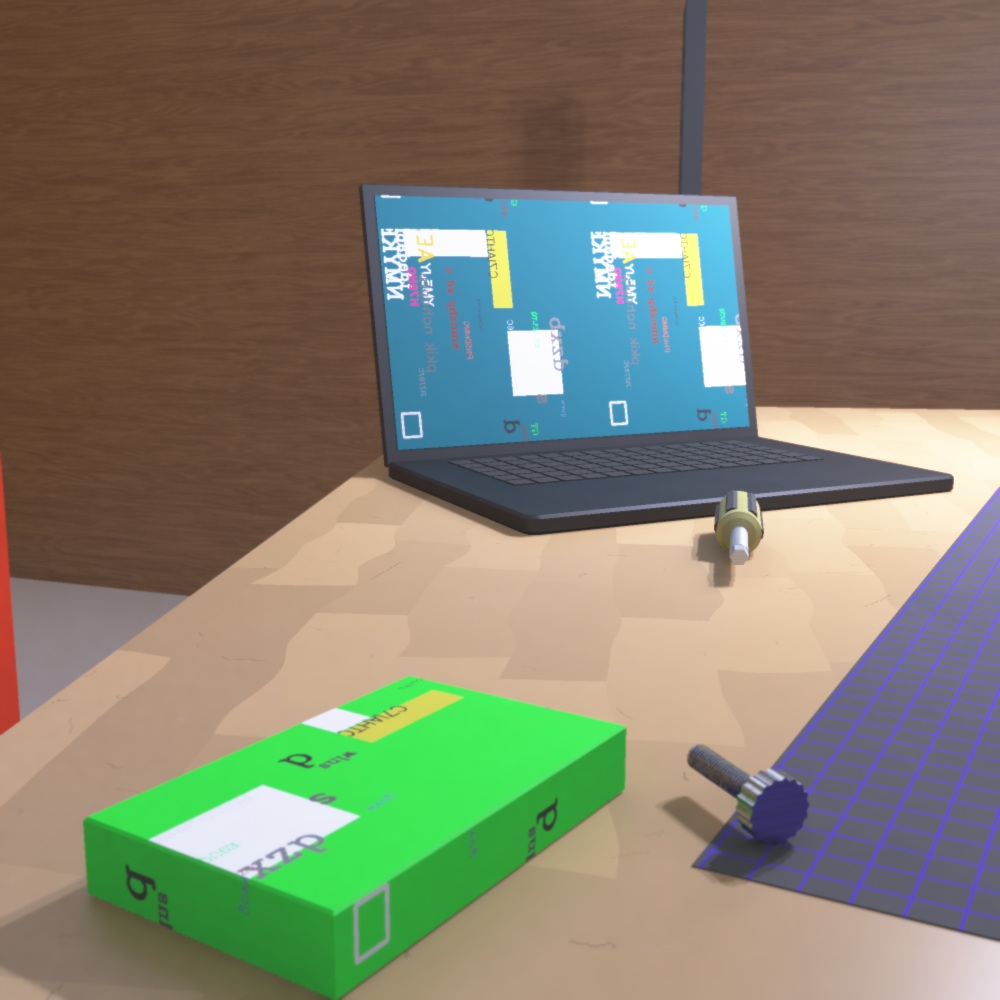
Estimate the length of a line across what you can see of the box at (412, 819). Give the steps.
Actual size ~ 14.0 cm
Opposite edges: (167, 927), (624, 727)
Size in the image = sqrt((624 - 167)**2 + (927 - 727)**2) = 499 px
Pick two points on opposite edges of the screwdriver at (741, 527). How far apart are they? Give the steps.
Actual size ~ 2.6 cm
Opposite edges: (714, 527), (763, 527)
Size in the image = 763 - 714 = 49 px
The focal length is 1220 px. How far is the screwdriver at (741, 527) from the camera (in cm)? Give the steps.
Depth = focal length * actual size / size in the image = 1220 * 2.6 / 49 = 64.7 cm
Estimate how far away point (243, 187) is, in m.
3.33
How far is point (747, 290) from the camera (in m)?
2.92
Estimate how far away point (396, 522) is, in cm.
75.6
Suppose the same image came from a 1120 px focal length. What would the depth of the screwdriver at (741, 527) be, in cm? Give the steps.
Depth = focal length * actual size / size in the image = 1120 * 2.6 / 49 = 59.4 cm
